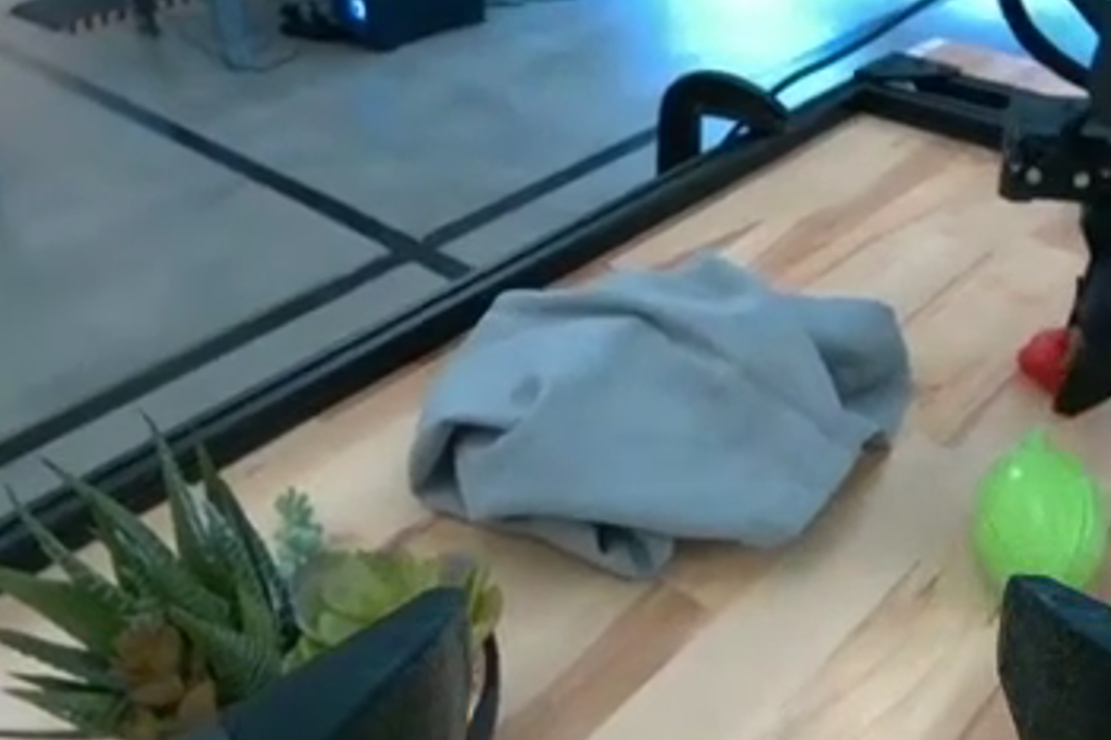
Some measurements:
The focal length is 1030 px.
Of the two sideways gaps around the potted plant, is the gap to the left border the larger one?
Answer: no
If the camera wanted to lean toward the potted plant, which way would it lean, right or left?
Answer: left
